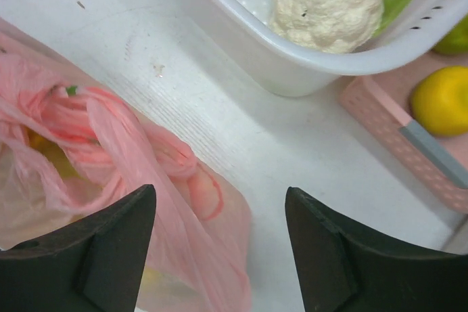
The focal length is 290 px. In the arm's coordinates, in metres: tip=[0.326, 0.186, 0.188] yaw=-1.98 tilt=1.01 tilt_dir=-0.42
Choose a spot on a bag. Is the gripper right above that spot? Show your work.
Bag: at (51, 148)
Going straight down, the gripper lands at: (217, 195)
Offset right in the picture: about -0.121 m
Offset up in the picture: about 0.032 m
Picture right, in the arm's axes = (cos(yaw), sin(yaw)) = (cos(-1.98), sin(-1.98)) = (-0.398, -0.917)
Picture up, in the arm's axes = (-sin(yaw), cos(yaw)) = (0.917, -0.398)
Move = offset right * picture right + offset up * picture up = -0.121 * (-0.398, -0.917) + 0.032 * (0.917, -0.398) = (0.078, 0.098) m
Target = tip + move = (0.326, 0.186) + (0.078, 0.098) = (0.404, 0.284) m
Distance to move = sqrt(0.078^2 + 0.098^2) = 0.125 m
Lined up (within 0.02 m)? 0.125 >= 0.02, so no
